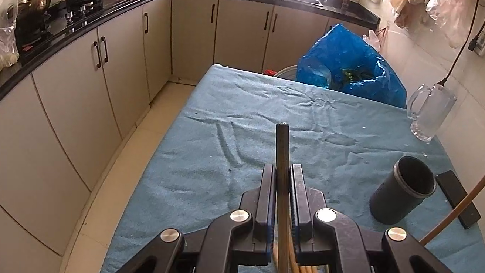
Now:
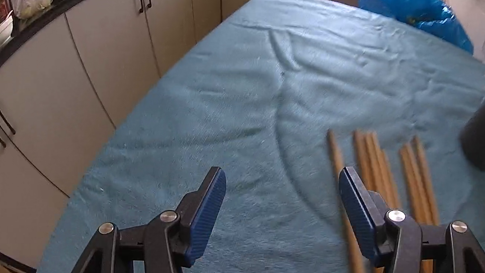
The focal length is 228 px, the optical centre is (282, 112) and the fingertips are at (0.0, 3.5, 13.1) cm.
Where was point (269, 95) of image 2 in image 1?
[222, 191]
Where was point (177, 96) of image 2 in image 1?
[159, 195]
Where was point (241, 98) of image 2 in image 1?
[203, 195]
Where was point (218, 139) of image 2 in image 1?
[194, 227]
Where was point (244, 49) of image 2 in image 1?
[200, 146]
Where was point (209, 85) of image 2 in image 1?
[179, 185]
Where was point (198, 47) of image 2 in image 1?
[165, 145]
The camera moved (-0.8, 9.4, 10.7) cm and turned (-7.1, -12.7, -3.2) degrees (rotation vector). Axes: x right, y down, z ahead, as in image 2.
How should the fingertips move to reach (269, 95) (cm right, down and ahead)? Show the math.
Match in image 1: (222, 191)
Lens distortion: too large to triangulate
Depth by eye ≈ 24.7 cm
Right of the camera = (x − centre x) × depth / focal length = (269 − 282) × 24.7 / 228 = -1.4 cm
Down from the camera = (y − centre y) × depth / focal length = (95 − 112) × 24.7 / 228 = -1.8 cm
Offset = (right, down, depth) − fingertips = (-1.4, -1.8, 24.7) − (0.0, 3.5, 13.1) = (-1.4, -5.3, 11.6) cm
Between the fingers? no
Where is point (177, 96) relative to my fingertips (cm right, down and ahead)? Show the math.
Match in image 1: (159, 195)
Lens distortion: too large to triangulate
Depth by eye ≈ 22.8 cm
Right of the camera ≈ -11.4 cm
Down from the camera ≈ -1.7 cm
Offset = (right, down, depth) − fingertips = (-11.4, -1.7, 22.8) − (0.0, 3.5, 13.1) = (-11.4, -5.2, 9.7) cm
Between the fingers? no
